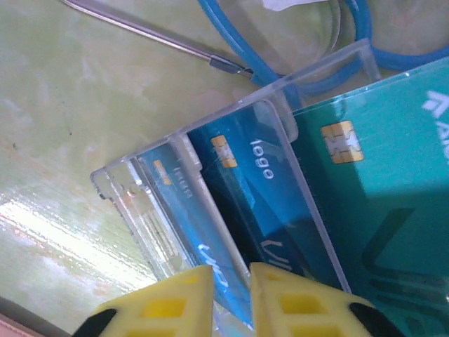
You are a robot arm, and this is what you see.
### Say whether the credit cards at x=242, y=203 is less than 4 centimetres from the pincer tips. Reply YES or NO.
YES

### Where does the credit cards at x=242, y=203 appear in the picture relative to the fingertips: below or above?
above

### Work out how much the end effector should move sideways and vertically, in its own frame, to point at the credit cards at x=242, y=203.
right by 0.3 centimetres, up by 2.5 centimetres

